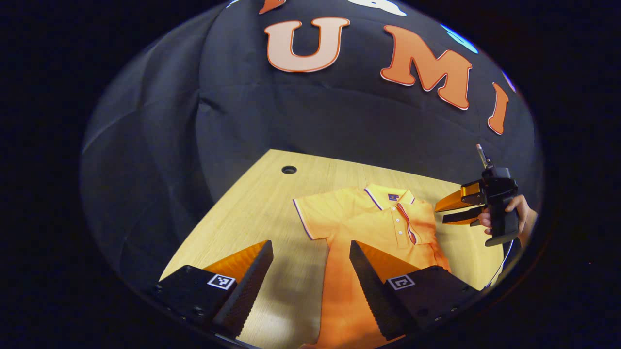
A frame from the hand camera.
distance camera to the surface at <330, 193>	471 millimeters
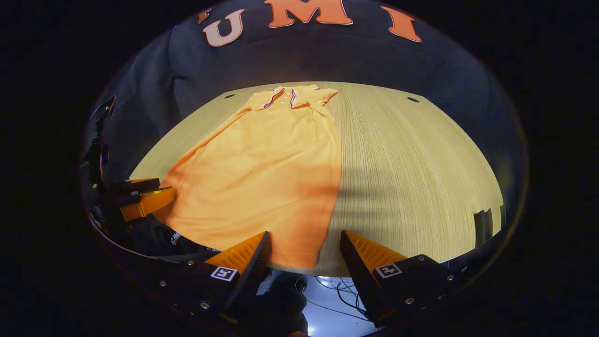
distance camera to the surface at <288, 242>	134 millimeters
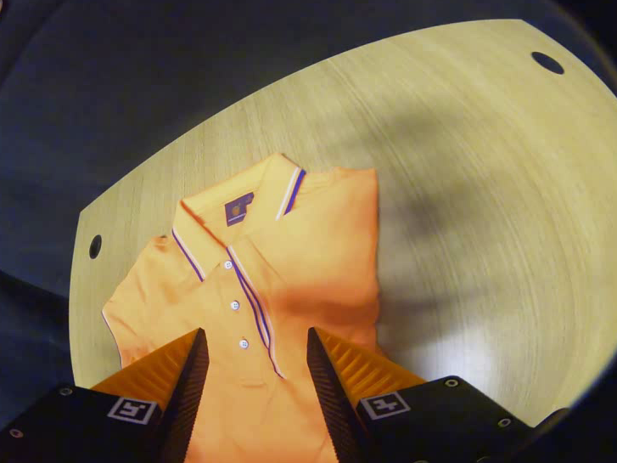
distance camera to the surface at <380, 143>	236 millimeters
